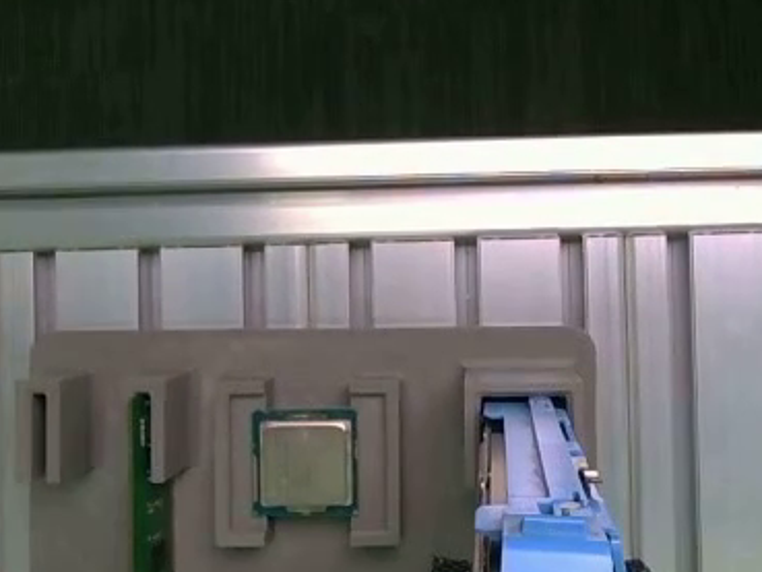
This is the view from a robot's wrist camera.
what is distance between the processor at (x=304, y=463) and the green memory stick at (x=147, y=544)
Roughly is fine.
2 inches
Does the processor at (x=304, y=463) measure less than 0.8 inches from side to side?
no
